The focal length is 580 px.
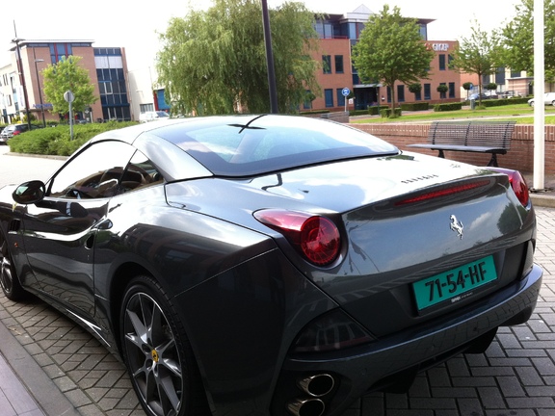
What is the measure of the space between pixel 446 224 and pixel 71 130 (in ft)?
85.2

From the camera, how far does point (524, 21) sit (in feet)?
146

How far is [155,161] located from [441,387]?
74.1 inches

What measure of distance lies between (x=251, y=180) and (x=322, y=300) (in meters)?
0.80

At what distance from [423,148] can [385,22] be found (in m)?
43.0

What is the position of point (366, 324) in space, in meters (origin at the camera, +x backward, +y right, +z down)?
(-2.20, 0.34, 0.44)

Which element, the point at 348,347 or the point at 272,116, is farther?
the point at 272,116

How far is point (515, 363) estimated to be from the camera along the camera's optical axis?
3.23m

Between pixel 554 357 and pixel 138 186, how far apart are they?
2.48 m

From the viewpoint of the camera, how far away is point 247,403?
2.23 meters

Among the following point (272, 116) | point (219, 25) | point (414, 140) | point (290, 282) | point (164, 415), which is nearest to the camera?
point (290, 282)

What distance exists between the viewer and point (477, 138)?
10208mm

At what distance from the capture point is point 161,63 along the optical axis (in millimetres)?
26006

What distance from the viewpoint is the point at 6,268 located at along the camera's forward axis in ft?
16.4

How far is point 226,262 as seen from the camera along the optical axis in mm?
2244

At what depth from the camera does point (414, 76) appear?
173 ft

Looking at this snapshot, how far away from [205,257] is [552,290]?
315cm

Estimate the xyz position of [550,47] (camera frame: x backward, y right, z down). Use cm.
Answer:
(-4389, 2061, -1210)

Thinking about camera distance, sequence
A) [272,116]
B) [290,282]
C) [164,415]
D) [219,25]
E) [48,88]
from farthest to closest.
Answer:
1. [48,88]
2. [219,25]
3. [272,116]
4. [164,415]
5. [290,282]

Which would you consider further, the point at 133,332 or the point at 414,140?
the point at 414,140

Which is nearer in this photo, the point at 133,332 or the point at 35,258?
the point at 133,332

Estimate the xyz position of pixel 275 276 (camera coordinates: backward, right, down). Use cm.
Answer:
(-213, -1, 25)

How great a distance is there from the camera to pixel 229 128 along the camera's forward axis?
3390mm
